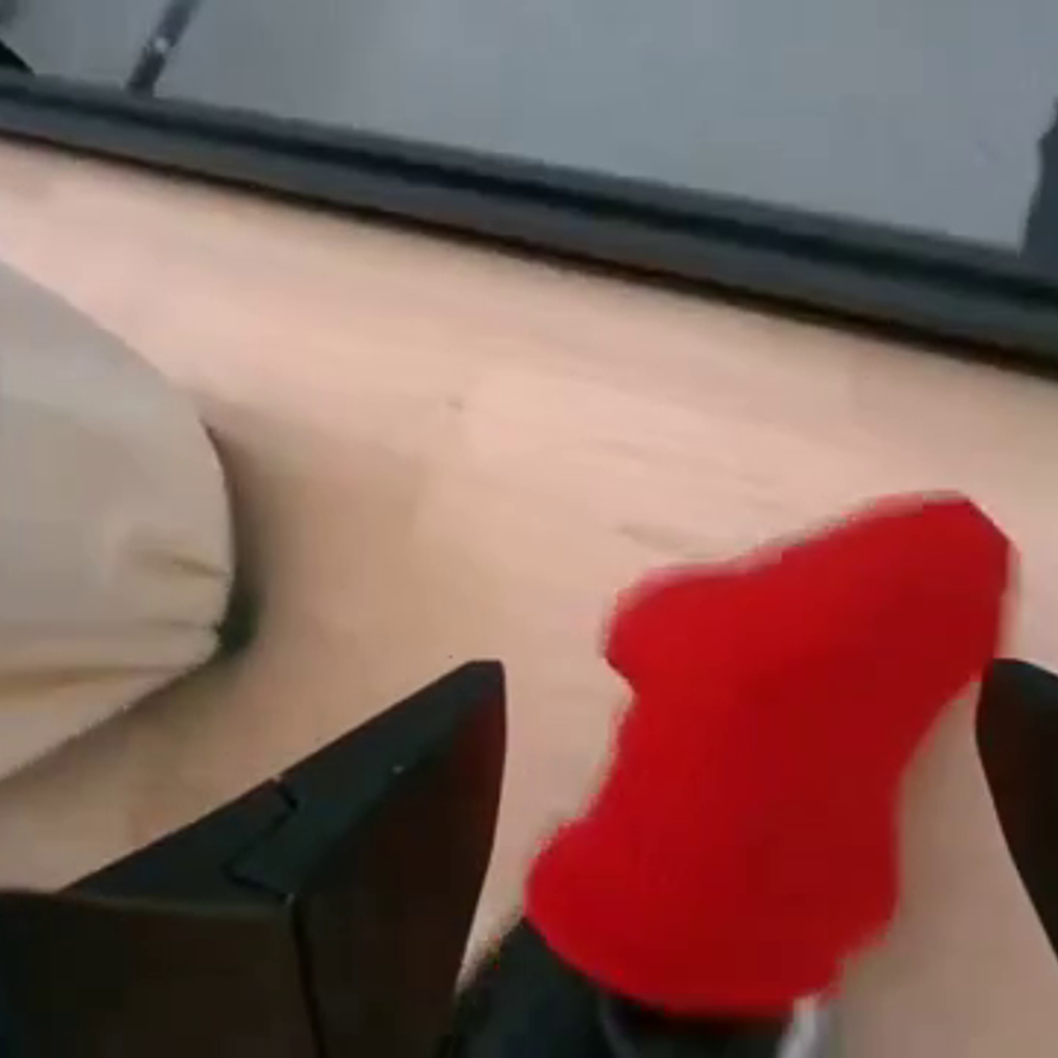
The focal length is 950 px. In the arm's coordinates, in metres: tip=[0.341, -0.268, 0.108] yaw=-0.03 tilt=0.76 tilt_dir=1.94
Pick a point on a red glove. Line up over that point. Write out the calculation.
Red glove: at (789, 733)
Where the gripper would land: (825, 749)
Gap right in the image: about -0.005 m
Gap up in the image: about 0.002 m
Image right, in the arm's axes = (cos(yaw), sin(yaw)) = (cos(-0.03), sin(-0.03)) = (1.000, -0.030)
Image up, in the arm's axes = (-sin(yaw), cos(yaw)) = (0.030, 1.000)
Move = gap right * image right + gap up * image up = -0.005 * (1.000, -0.030) + 0.002 * (0.030, 1.000) = (-0.005, 0.002) m
Target = tip + move = (0.341, -0.268) + (-0.005, 0.002) = (0.336, -0.266) m
Length of the move = sqrt((-0.005)^2 + 0.002^2) = 0.005 m
Lined up before the move (within 0.02 m)? 0.005 < 0.02, so yes
